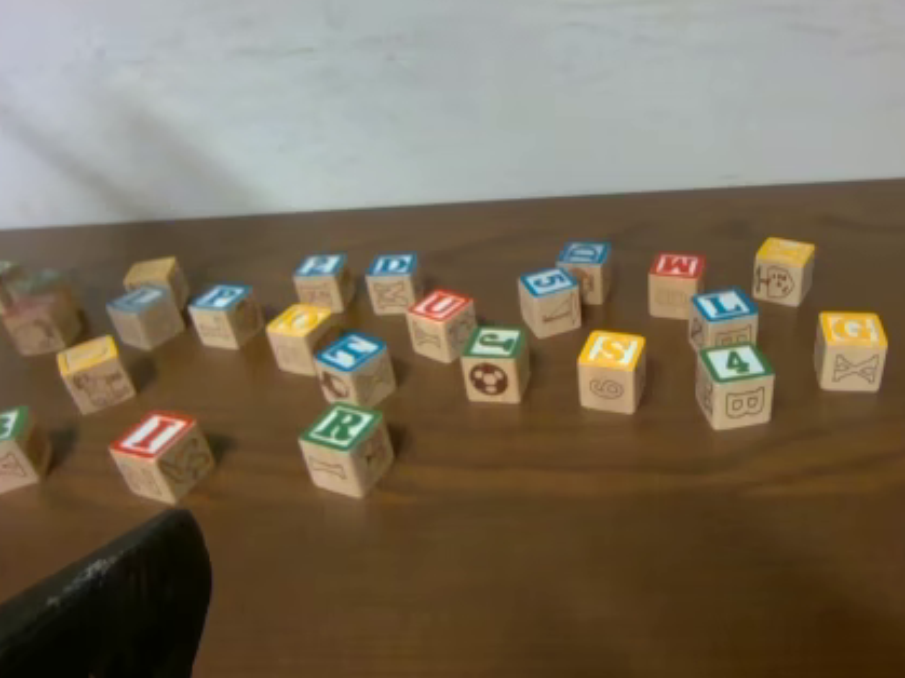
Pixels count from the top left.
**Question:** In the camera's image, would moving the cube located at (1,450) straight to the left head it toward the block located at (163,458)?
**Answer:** no

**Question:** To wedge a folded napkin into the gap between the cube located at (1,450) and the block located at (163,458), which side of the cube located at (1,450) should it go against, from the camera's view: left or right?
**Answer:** right

